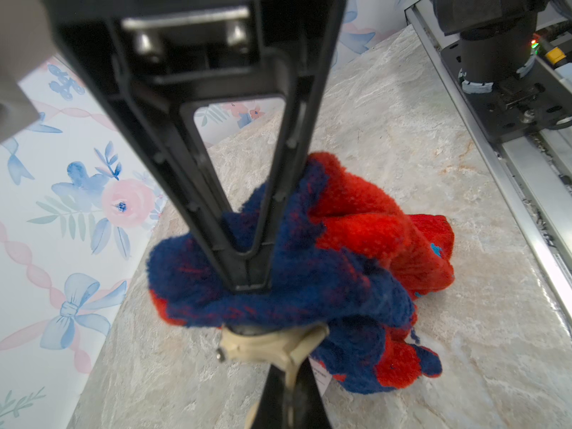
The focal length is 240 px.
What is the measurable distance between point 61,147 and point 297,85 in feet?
2.397

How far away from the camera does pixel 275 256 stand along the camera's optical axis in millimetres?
68

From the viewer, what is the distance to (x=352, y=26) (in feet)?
1.662

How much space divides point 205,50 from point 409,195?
272mm

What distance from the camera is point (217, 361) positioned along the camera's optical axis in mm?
312

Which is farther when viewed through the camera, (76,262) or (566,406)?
(76,262)

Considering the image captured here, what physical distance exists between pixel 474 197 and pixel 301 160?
25.0 cm

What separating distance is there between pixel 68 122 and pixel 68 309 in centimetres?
40.3

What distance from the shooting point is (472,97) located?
28.6 cm

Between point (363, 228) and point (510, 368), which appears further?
point (510, 368)

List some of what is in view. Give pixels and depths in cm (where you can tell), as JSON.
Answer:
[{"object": "red-and-blue towel", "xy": [361, 229], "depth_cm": 7.1}, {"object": "cream watch", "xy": [261, 347]}]

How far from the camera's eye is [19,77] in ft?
0.281

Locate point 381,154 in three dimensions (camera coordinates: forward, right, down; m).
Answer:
(0.330, 0.132, -0.077)

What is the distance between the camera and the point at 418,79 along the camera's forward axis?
0.365 metres

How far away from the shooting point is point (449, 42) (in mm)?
363

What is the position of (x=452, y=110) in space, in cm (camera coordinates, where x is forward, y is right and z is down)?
(30.1, 21.1, -12.3)

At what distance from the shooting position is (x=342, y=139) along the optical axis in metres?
0.394

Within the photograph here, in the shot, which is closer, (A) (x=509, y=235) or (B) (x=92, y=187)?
(A) (x=509, y=235)
